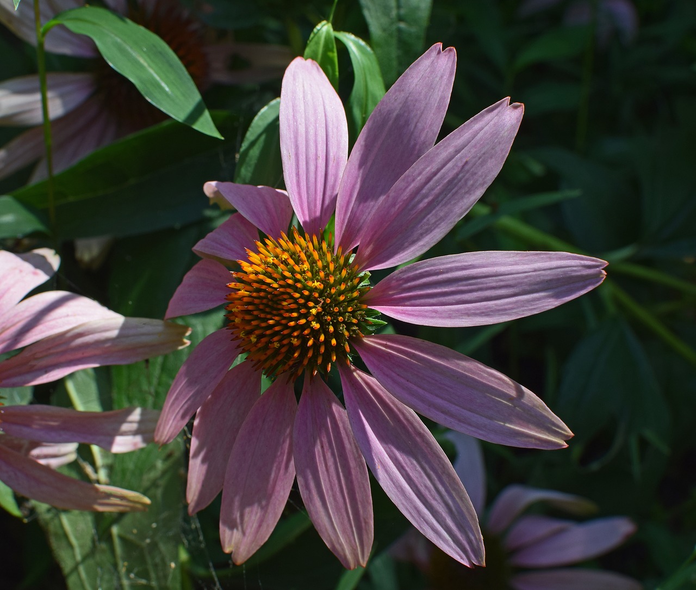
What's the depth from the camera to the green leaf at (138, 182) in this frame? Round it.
9 in
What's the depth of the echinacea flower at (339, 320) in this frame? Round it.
7 in
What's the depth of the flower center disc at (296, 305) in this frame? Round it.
7 in
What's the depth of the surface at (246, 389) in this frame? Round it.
7 in
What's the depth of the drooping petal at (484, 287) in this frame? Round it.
6 in
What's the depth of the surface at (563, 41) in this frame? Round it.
11 in
